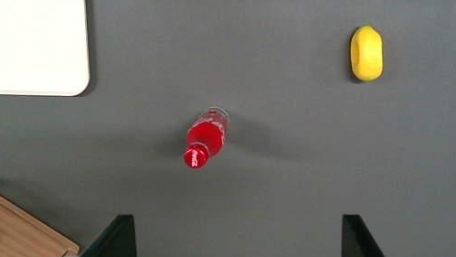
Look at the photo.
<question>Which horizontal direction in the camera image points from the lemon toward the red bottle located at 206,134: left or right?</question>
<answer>left</answer>
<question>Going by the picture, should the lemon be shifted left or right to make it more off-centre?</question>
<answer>right</answer>
